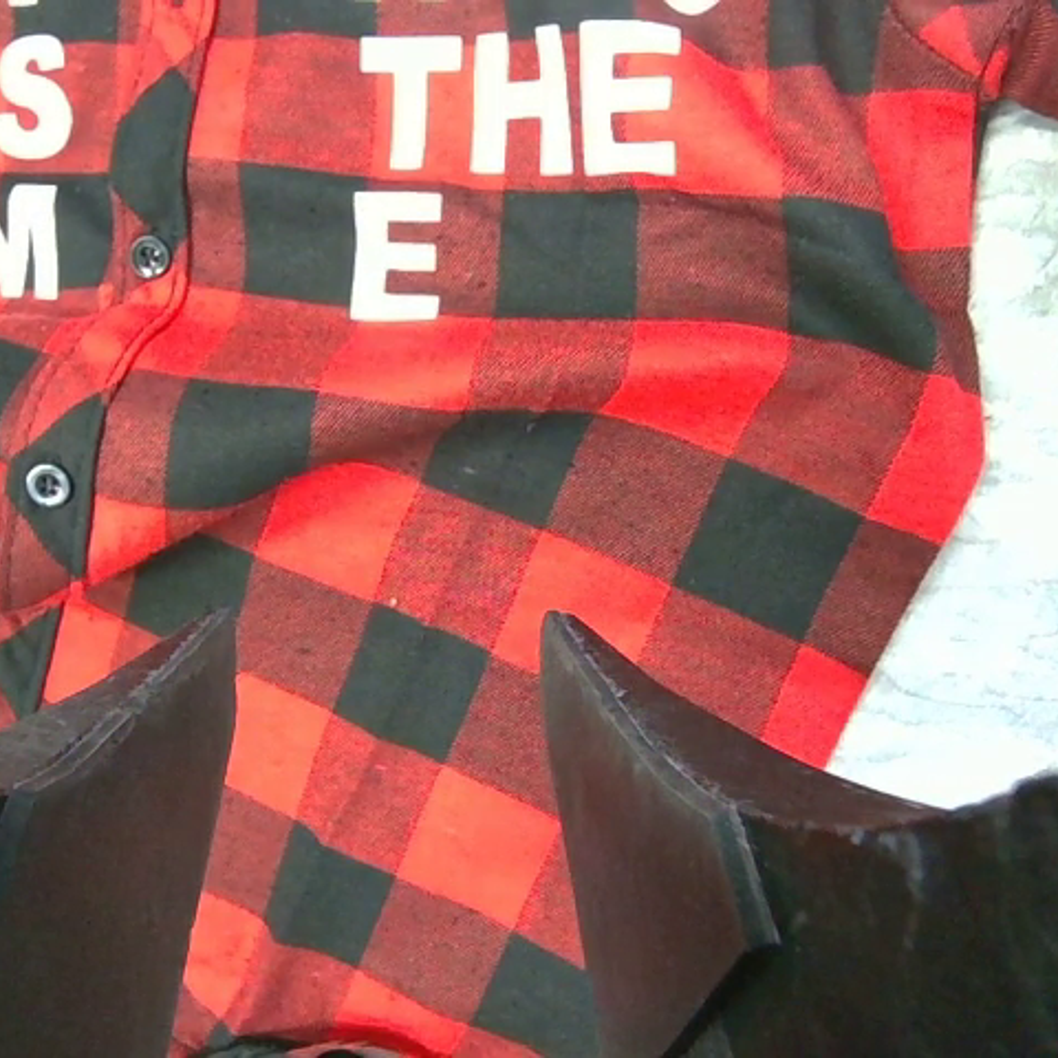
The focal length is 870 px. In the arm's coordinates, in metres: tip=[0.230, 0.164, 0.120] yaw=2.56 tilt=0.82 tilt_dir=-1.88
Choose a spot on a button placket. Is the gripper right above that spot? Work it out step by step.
Button placket: at (47, 483)
Spot straight below the gripper: (502, 556)
Error right in the image: about -0.118 m
Error up in the image: about 0.021 m
Image right, in the arm's axes = (cos(yaw), sin(yaw)) = (cos(2.56), sin(2.56)) = (-0.836, 0.549)
Image up, in the arm's axes = (-sin(yaw), cos(yaw)) = (-0.549, -0.836)
Move = error right * image right + error up * image up = -0.118 * (-0.836, 0.549) + 0.021 * (-0.549, -0.836) = (0.087, -0.082) m
Goal = tip + move = (0.230, 0.164) + (0.087, -0.082) = (0.317, 0.082) m
Distance to move = sqrt(0.087^2 + (-0.082)^2) = 0.120 m
Lined up (within 0.02 m)? 0.120 >= 0.02, so no
